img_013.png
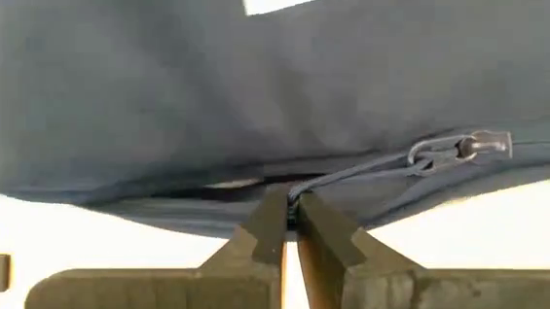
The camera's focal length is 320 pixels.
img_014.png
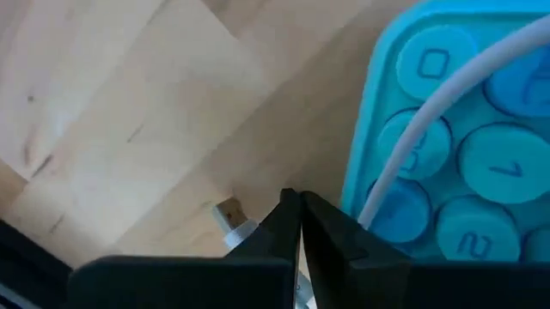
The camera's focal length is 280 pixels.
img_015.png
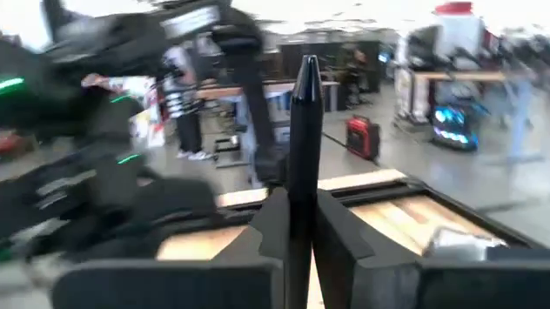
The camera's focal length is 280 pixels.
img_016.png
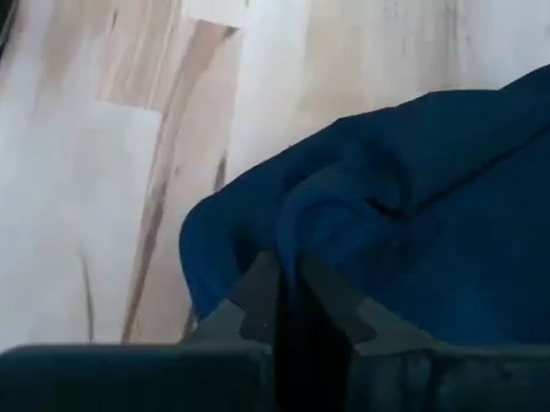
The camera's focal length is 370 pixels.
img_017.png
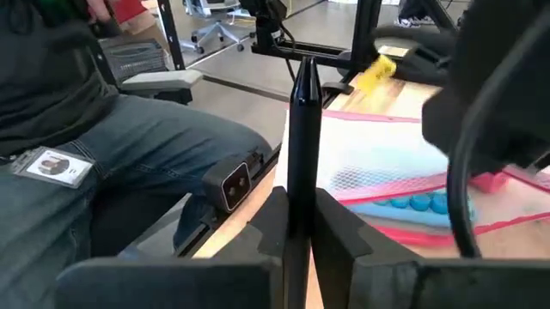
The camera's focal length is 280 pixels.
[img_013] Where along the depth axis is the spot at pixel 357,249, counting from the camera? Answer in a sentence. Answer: The spot at pixel 357,249 is at a depth of 0.066 metres.
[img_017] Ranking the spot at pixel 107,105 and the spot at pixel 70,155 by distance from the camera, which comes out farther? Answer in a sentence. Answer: Depth comparison of the spot at pixel 107,105 and the spot at pixel 70,155: the farther is the spot at pixel 107,105.
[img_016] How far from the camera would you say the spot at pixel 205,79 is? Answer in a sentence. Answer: The distance between the lens and the spot at pixel 205,79 is 0.241 metres.
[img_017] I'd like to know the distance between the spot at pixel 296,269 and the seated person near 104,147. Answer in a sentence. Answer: Measured in 3D, the distance from the spot at pixel 296,269 to the seated person near 104,147 is 0.559 metres.
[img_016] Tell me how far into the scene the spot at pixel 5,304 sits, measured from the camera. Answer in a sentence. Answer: The distance from the camera to the spot at pixel 5,304 is 0.186 metres.
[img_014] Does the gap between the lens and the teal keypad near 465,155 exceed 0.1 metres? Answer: no
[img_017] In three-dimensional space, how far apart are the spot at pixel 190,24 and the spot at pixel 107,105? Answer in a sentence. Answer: The 3D distance between the spot at pixel 190,24 and the spot at pixel 107,105 comes to 2.934 metres.
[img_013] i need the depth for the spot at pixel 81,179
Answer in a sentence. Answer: Measured from the camera, the spot at pixel 81,179 is 0.183 metres away.
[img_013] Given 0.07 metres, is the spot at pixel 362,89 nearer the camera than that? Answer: no
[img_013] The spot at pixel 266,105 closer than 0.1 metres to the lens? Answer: no
